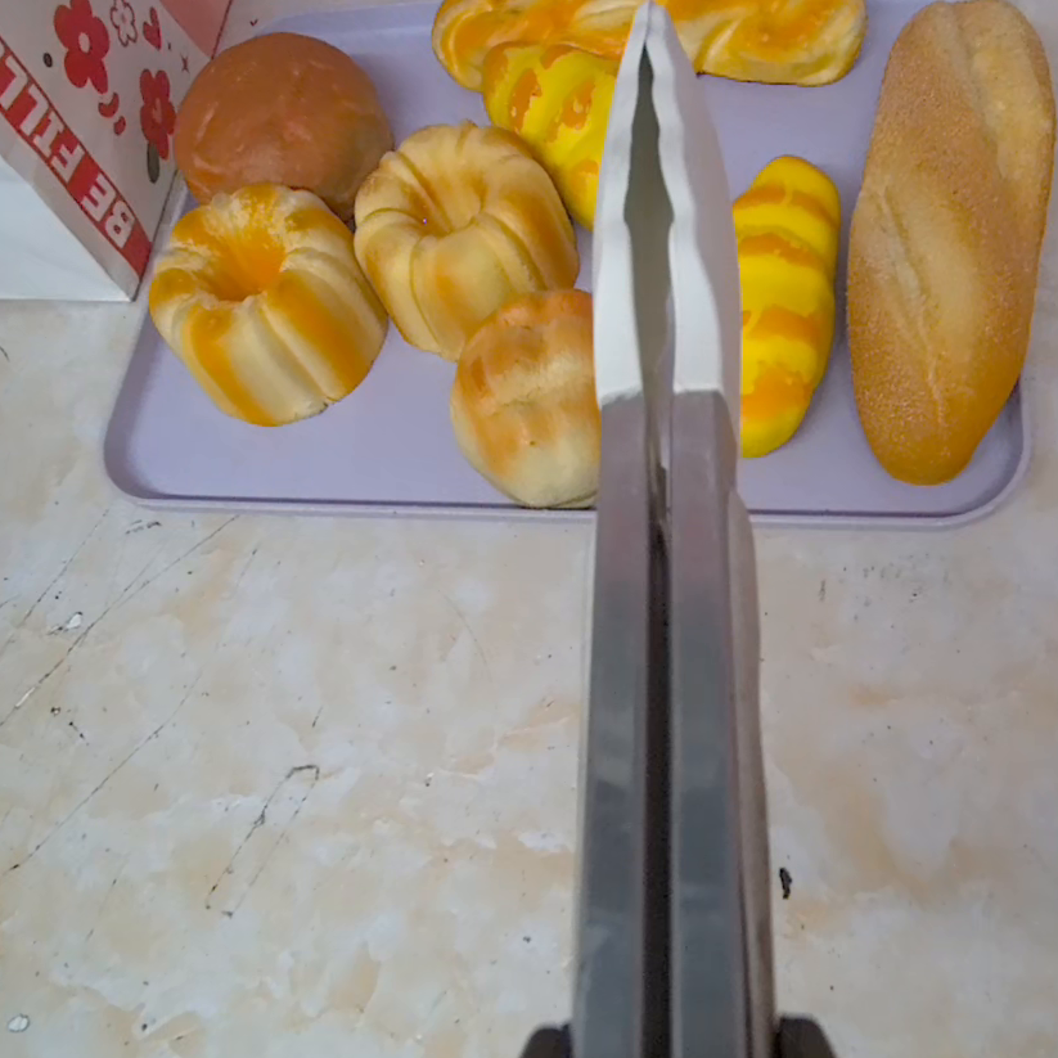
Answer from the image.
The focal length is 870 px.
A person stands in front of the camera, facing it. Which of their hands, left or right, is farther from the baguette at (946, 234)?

right

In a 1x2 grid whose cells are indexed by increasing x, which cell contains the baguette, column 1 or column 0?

column 1

